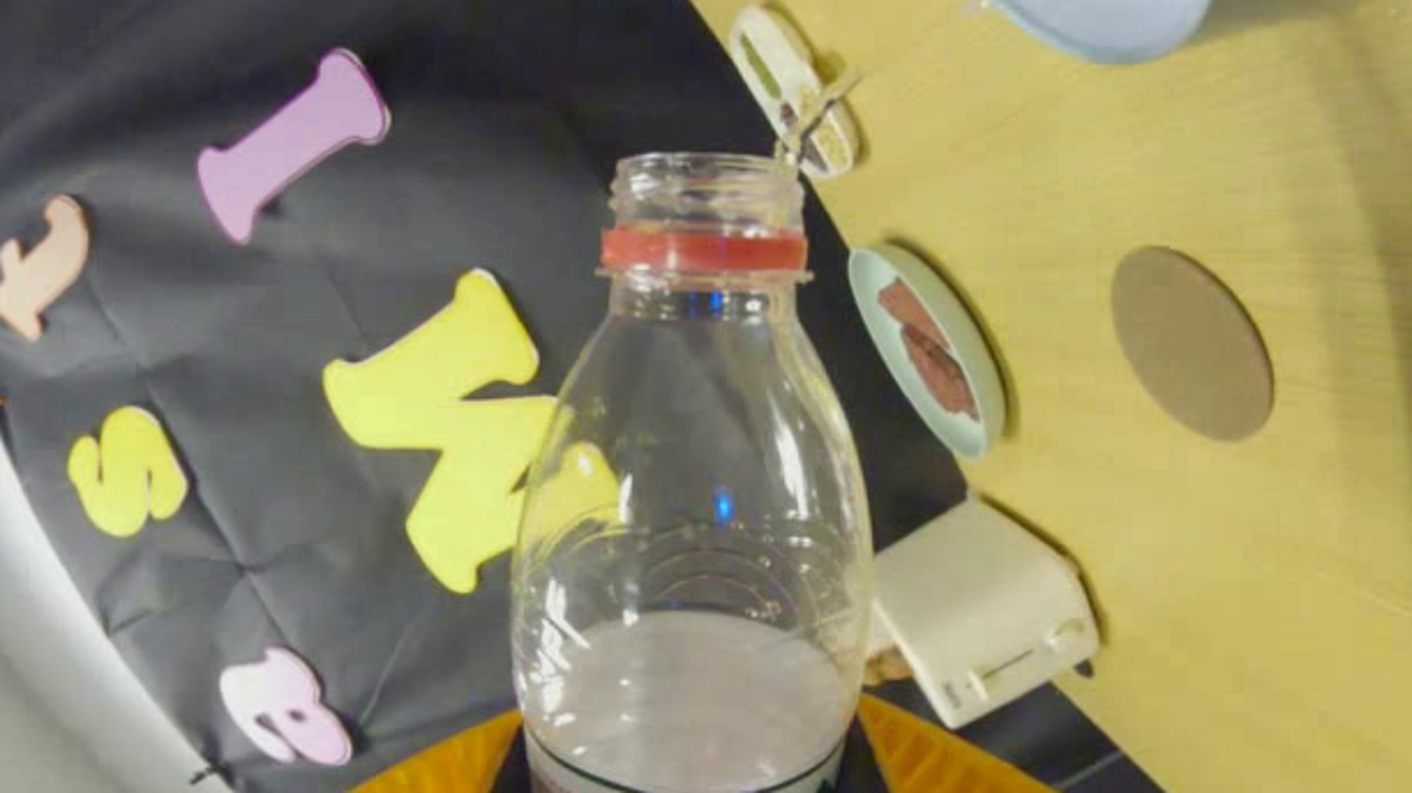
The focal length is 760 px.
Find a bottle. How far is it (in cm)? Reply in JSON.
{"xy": [688, 570], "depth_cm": 10.0}
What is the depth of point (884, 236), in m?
0.64
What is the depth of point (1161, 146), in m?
0.26
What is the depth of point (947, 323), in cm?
52.9
